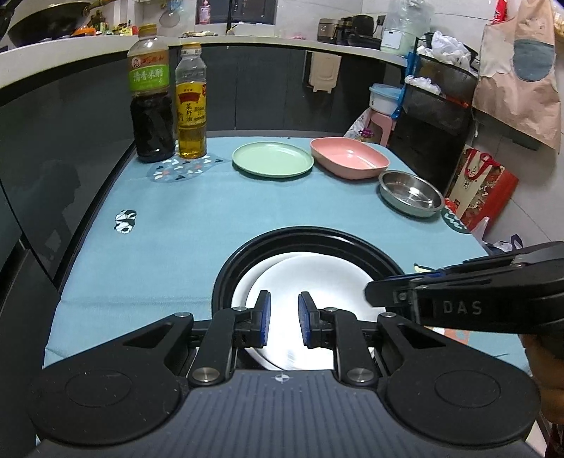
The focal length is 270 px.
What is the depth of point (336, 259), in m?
0.216
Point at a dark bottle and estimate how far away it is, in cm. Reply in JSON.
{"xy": [151, 104], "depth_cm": 37.3}
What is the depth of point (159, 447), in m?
0.034
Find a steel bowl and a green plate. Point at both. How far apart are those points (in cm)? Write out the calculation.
Steel bowl: pixel (408, 193), depth ≈ 43.7 cm
Green plate: pixel (271, 159), depth ≈ 46.7 cm
Gap in the image plane ≈ 25.6 cm
Depth gap = 46.7 − 43.7 = 3.0 cm
Distance = √(gap in the image plane² + depth gap²) = √(25.6² + 3.0²) = 25.8 cm
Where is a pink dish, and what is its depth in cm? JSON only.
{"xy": [341, 152], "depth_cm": 51.9}
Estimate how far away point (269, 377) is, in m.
0.061
